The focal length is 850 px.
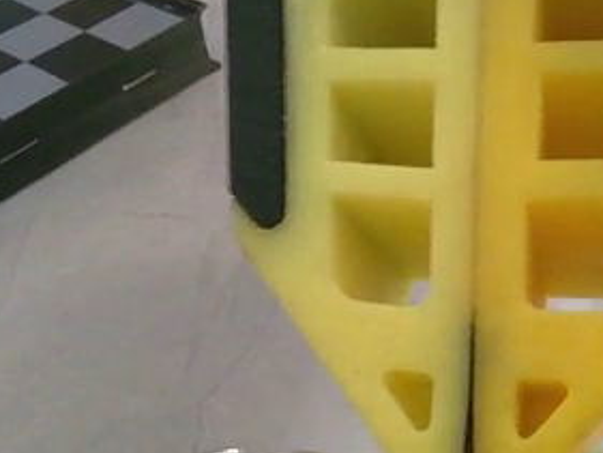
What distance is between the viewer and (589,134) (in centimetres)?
8.0

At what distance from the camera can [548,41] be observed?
0.258ft

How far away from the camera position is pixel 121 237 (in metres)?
0.431

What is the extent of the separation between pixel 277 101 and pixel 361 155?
1.0 centimetres

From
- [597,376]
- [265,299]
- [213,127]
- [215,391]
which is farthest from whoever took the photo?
[213,127]

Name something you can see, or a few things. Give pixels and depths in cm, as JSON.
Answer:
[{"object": "desk", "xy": [22, 411], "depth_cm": 35.6}]

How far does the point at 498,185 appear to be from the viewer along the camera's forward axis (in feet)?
0.251

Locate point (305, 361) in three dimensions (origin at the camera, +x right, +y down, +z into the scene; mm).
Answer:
(2, 57, 353)

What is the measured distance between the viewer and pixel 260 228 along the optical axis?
8.5 cm

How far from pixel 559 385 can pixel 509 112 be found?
0.085 feet

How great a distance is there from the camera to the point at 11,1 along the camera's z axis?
55.3 cm

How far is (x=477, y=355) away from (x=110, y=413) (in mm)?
292

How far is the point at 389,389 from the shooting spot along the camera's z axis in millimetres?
82

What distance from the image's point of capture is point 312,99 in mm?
82

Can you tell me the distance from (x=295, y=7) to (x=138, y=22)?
449mm

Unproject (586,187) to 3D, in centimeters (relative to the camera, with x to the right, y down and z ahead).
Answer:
(2.6, -0.4, 7.4)

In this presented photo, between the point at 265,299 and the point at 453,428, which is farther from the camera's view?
the point at 265,299

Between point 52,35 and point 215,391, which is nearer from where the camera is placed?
point 215,391
